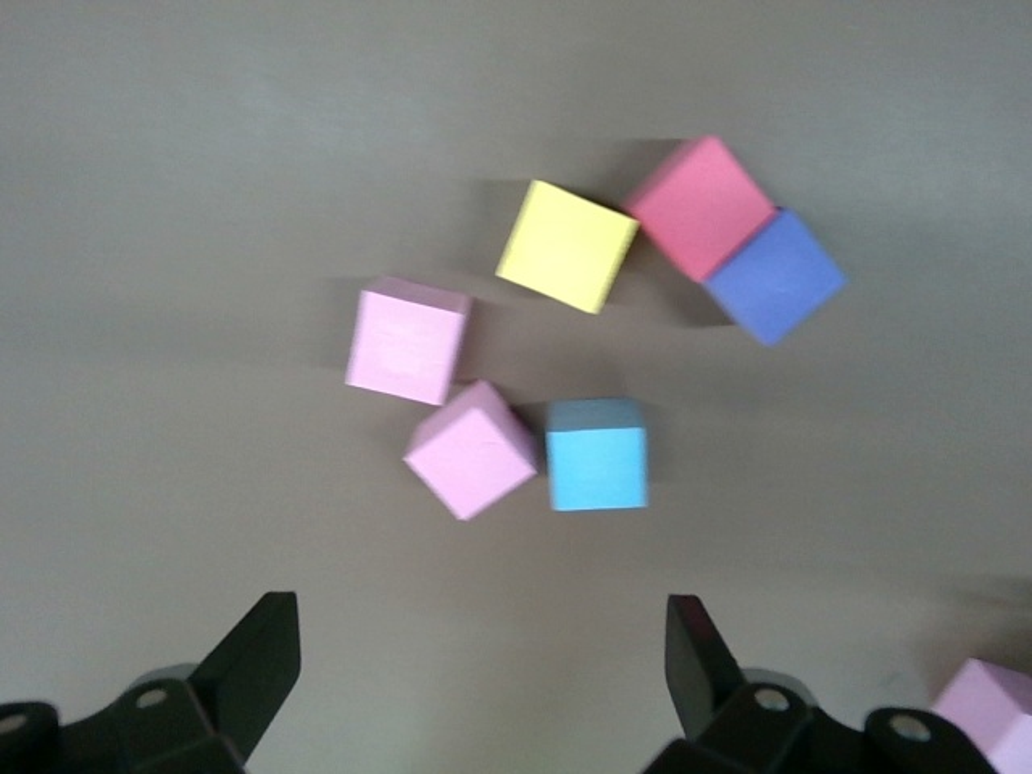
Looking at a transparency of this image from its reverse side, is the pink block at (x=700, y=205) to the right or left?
Left
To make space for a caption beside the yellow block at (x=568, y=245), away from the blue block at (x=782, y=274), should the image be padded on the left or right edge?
Left
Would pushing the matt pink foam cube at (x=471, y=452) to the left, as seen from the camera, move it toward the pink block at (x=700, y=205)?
No
